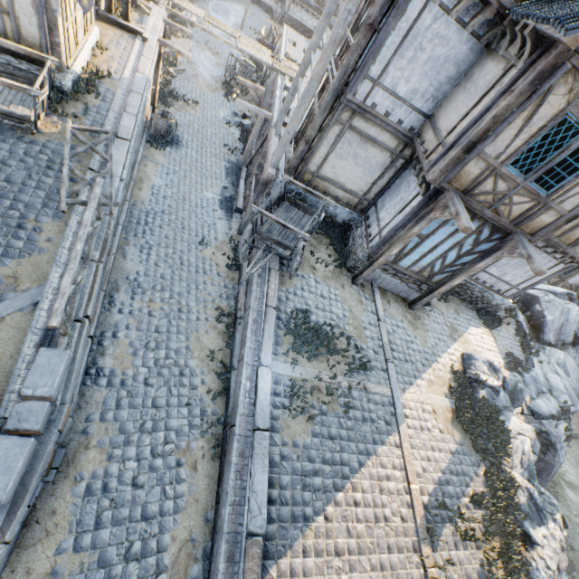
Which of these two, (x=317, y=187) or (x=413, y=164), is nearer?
(x=413, y=164)

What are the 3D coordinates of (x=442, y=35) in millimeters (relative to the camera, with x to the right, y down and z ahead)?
(3608, -5972, 6812)

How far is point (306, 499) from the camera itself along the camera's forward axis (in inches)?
228

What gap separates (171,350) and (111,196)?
4.14 metres

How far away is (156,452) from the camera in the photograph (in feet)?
19.4

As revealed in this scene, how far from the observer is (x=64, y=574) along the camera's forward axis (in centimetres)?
438

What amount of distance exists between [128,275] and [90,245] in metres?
2.57

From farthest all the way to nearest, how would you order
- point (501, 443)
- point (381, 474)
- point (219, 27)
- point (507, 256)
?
point (219, 27) > point (501, 443) > point (507, 256) > point (381, 474)

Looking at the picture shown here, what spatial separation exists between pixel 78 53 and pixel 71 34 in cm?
70

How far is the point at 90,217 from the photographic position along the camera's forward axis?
5.59 meters

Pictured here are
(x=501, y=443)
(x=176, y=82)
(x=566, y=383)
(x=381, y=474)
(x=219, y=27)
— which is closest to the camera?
(x=381, y=474)

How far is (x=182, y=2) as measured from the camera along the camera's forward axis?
16.1 metres

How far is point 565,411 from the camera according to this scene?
11.7m

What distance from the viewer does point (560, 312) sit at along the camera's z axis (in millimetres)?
14258

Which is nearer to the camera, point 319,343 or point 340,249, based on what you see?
point 319,343

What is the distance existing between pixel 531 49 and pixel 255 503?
994 centimetres

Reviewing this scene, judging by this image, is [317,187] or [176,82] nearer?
[317,187]

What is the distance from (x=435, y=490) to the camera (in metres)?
7.24

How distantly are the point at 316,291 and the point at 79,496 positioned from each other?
7.00 meters

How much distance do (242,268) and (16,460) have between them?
7.48 metres

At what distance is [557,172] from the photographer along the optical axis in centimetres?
680

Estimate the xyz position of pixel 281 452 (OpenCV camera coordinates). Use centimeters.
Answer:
(-16, 341, 605)

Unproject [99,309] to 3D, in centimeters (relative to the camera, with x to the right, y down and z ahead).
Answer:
(-466, 50, 712)
